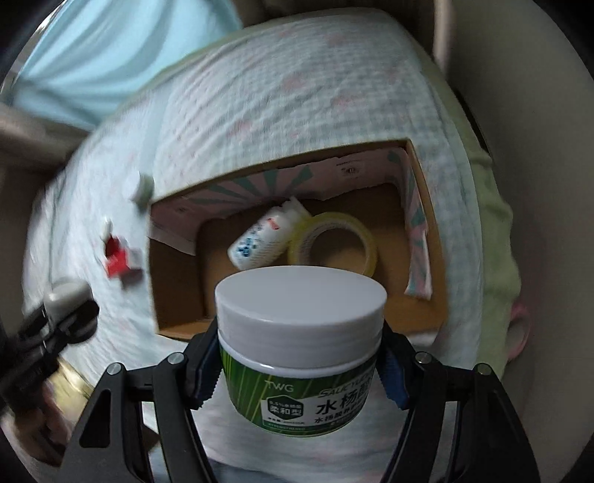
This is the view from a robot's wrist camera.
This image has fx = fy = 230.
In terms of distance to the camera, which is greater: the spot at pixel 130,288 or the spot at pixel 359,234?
spot at pixel 130,288
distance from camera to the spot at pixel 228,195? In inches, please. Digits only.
10.1
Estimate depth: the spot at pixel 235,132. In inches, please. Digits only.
13.2
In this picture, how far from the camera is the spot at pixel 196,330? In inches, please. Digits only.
9.5
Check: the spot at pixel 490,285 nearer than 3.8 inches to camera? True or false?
False.
